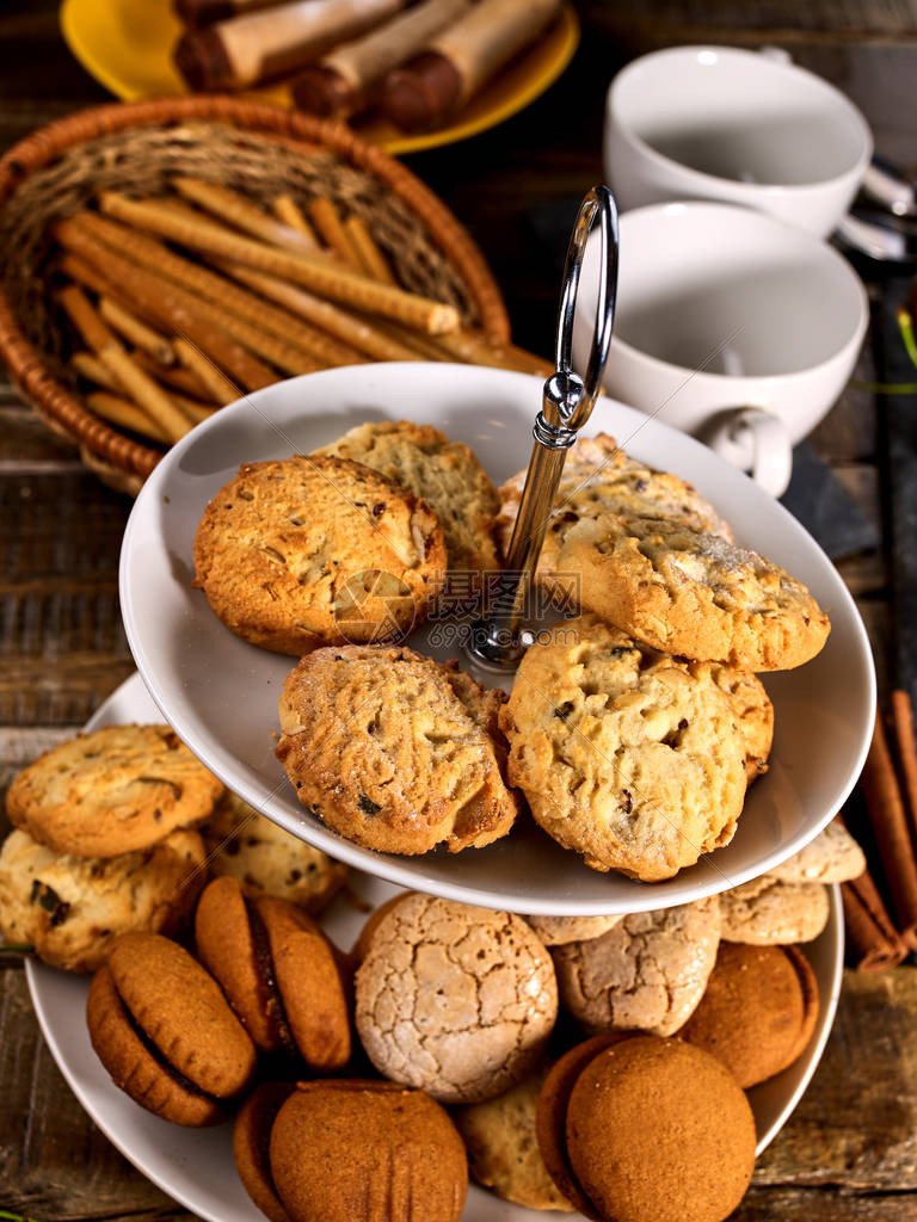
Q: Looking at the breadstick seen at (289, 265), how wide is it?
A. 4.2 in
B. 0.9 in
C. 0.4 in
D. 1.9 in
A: C
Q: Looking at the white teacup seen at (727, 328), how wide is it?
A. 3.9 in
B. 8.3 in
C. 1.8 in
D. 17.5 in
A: A
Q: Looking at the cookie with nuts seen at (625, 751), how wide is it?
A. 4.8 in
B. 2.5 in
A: B
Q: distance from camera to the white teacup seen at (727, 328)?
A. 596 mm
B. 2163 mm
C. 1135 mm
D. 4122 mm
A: A
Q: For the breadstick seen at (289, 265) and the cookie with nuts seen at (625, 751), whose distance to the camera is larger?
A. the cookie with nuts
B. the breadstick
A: B
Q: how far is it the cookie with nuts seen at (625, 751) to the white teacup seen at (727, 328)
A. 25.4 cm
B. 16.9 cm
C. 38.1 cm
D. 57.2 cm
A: A
